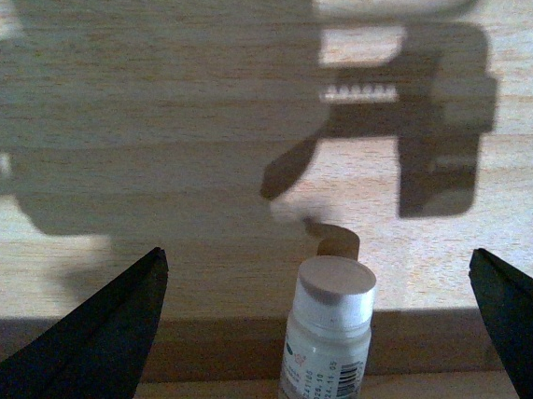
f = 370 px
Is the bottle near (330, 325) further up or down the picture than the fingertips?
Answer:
down
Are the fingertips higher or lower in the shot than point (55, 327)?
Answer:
higher
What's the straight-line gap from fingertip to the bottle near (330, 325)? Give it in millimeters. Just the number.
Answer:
28
